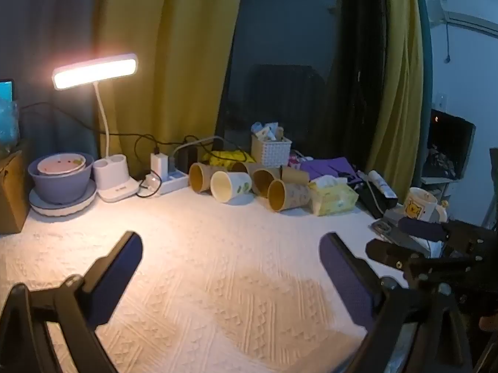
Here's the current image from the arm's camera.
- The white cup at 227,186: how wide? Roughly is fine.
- 6 cm
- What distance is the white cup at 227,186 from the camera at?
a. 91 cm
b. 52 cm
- b. 52 cm
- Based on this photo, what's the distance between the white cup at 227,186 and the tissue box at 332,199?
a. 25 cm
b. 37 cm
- a. 25 cm
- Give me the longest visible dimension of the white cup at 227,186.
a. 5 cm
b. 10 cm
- b. 10 cm
